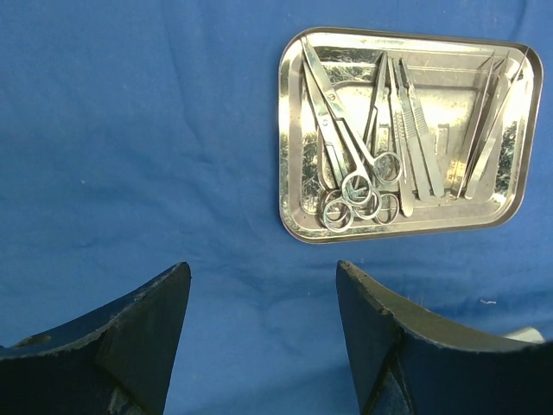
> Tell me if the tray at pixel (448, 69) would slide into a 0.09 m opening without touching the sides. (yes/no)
no
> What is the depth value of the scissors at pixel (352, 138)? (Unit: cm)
27.4 cm, roughly.
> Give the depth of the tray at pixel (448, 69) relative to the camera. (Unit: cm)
It's about 28.4 cm away.
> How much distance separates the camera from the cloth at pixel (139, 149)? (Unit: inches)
I'd estimate 9.3 in.
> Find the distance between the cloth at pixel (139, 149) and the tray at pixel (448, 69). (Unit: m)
~0.258 m
